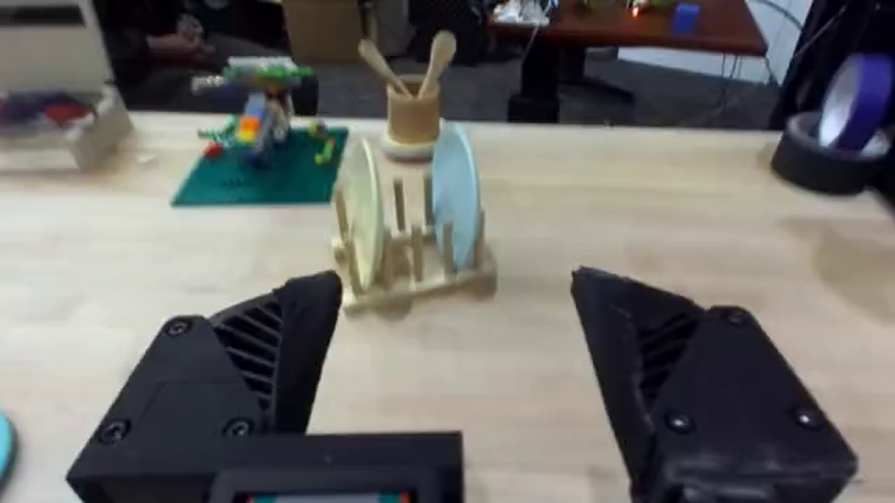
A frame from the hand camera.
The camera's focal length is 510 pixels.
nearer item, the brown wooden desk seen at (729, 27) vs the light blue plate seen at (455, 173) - the light blue plate
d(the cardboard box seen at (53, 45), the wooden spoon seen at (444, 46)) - 45.4cm
